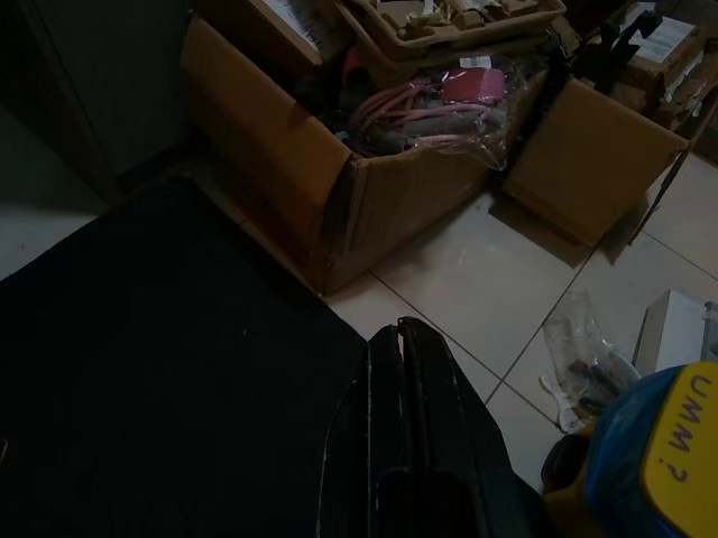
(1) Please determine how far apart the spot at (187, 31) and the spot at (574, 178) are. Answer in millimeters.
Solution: Looks like 737mm.
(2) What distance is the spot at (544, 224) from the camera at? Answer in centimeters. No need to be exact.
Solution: Depth: 107cm.
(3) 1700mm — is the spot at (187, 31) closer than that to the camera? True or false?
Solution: True.
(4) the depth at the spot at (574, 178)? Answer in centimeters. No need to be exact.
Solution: 89cm, roughly.
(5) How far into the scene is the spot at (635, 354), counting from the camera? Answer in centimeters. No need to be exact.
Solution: It's 90cm away.
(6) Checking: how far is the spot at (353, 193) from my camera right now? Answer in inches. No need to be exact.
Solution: Approximately 24in.
